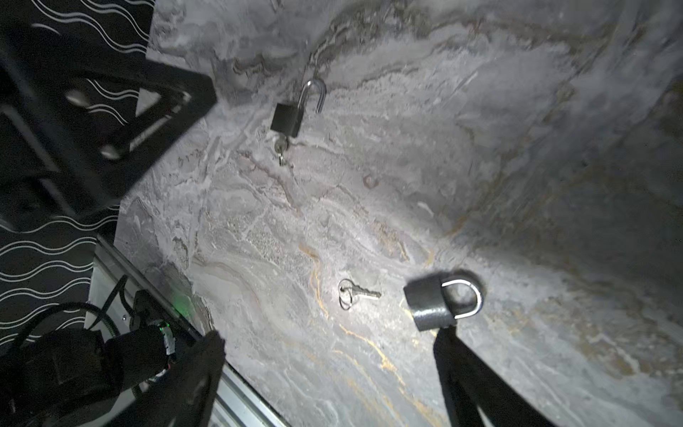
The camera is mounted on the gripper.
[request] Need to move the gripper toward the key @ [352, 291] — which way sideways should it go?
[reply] right
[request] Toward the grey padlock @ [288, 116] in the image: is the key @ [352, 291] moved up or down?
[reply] up
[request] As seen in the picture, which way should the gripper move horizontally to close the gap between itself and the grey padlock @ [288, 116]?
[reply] left
